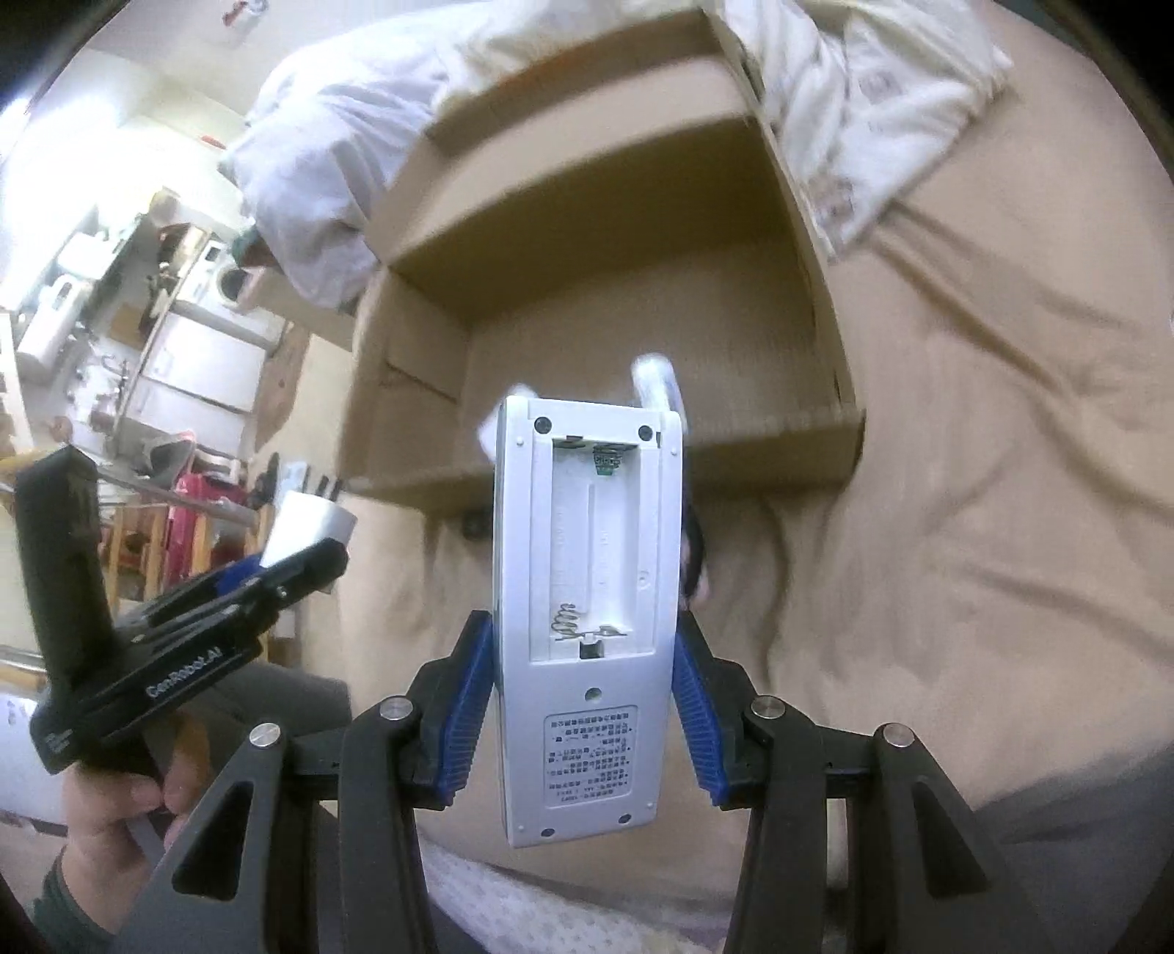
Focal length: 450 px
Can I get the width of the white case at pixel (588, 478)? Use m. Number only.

0.044

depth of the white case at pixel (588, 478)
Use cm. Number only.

10.8

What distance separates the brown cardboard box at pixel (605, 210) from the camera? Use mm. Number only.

240

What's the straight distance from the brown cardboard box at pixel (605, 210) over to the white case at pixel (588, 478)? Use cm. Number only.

22.5

